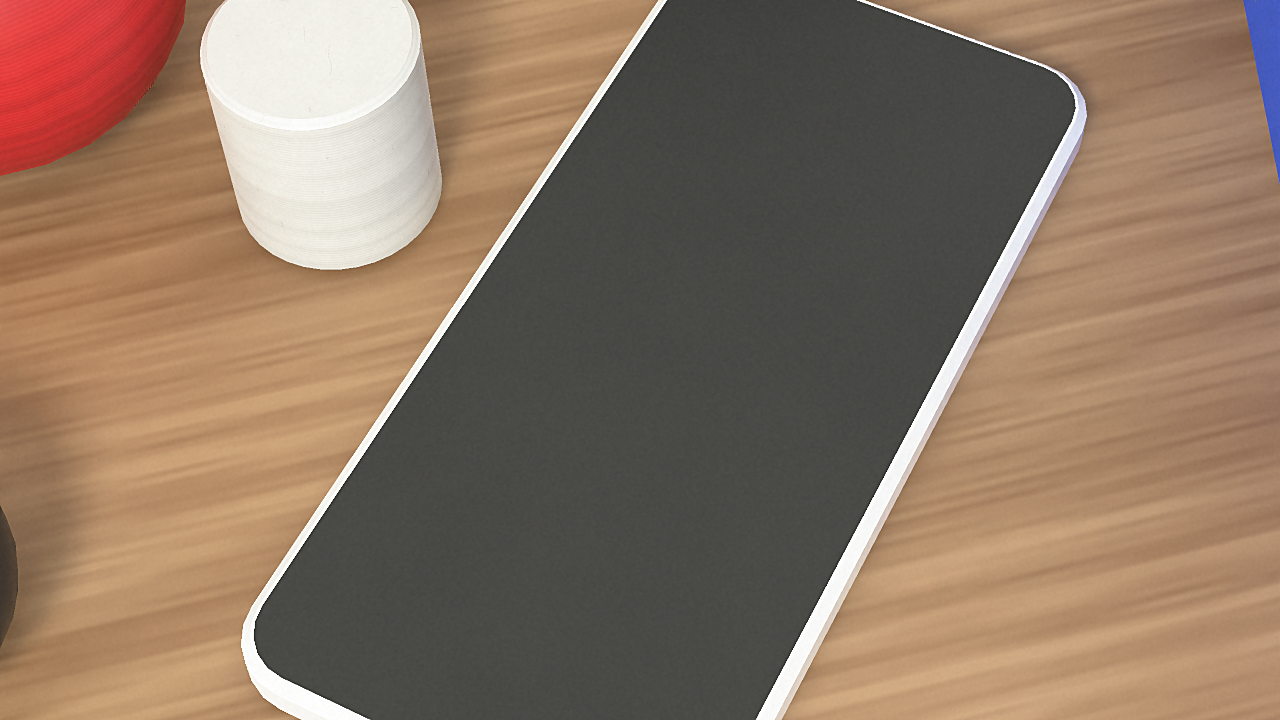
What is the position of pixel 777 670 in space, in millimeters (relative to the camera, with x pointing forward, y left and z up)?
(335, -19, -43)

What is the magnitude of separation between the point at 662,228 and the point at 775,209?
1.8cm

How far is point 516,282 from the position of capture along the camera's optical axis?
1.225 ft

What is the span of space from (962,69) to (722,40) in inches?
1.57

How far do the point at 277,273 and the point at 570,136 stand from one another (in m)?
0.052

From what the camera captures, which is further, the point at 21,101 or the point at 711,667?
the point at 21,101

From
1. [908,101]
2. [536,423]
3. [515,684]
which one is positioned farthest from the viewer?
[908,101]

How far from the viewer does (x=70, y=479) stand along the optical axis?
1.198ft

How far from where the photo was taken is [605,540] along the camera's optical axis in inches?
13.68

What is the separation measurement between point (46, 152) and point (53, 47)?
0.023 meters

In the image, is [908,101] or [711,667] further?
[908,101]

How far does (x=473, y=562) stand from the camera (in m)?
0.346

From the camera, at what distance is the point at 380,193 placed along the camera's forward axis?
372mm

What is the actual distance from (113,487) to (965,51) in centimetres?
15.5

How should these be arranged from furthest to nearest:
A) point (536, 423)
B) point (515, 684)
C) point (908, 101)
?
point (908, 101) → point (536, 423) → point (515, 684)

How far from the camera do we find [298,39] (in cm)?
36.3

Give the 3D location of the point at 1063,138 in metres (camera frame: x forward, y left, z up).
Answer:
(0.387, -0.068, 0.036)

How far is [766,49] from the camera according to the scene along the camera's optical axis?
398 millimetres

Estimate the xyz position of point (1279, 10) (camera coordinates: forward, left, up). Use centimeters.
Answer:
(38.7, -10.3, 5.6)

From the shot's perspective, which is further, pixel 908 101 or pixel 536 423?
pixel 908 101

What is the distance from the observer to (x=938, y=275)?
37.2cm

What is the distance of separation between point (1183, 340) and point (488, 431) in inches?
4.30

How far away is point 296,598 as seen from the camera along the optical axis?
343mm
